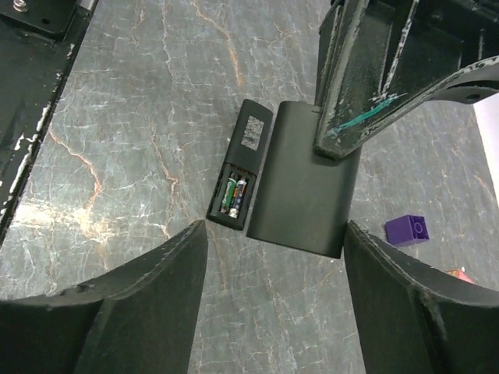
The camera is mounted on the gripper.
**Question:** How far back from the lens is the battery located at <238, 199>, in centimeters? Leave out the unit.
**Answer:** 33.8

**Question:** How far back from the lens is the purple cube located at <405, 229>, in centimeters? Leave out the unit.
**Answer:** 41.5

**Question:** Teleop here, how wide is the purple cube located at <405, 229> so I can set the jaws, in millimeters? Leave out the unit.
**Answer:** 48

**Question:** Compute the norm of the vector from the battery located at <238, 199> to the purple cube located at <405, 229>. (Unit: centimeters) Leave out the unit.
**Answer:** 21.6

